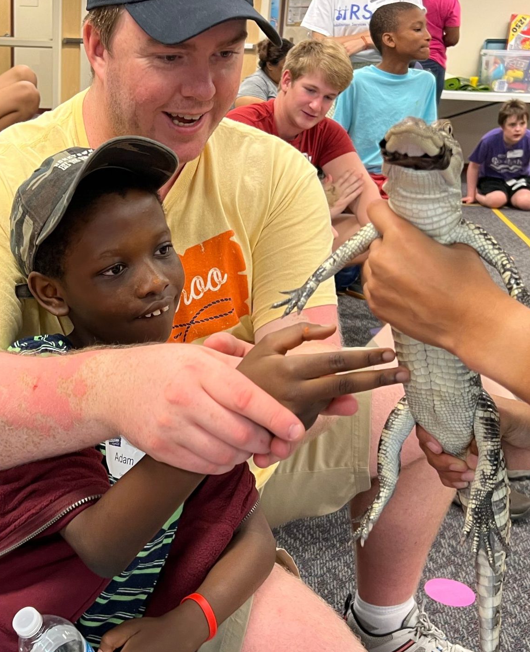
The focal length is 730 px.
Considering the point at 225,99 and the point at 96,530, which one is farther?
the point at 225,99

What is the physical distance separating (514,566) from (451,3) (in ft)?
16.7

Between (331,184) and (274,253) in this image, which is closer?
(274,253)

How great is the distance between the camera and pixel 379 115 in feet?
12.4

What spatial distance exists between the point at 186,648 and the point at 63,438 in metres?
0.35

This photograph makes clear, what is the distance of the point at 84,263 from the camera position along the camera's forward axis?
1009 millimetres

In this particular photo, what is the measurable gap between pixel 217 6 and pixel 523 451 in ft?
3.03

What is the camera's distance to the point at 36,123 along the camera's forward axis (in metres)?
1.32

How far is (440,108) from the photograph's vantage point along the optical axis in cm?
873

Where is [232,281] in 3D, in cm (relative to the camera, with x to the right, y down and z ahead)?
(-7, -9, 147)

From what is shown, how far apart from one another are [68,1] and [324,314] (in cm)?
864

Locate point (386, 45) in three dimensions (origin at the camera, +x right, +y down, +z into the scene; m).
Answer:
(0.61, -1.41, 3.76)

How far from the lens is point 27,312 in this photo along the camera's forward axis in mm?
1234

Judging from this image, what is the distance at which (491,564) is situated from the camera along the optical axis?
106 centimetres

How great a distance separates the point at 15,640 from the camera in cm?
95

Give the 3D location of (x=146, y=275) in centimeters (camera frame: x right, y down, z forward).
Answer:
(-17, -7, 102)

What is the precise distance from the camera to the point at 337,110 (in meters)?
3.83

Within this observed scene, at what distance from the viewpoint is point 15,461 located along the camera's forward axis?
36.6 inches

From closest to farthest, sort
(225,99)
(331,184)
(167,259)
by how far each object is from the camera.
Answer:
(167,259) < (225,99) < (331,184)

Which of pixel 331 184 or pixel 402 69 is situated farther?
pixel 402 69

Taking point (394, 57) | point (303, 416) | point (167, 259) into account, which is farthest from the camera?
point (394, 57)

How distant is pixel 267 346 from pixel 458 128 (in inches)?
353

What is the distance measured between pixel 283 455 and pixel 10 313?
0.59 m
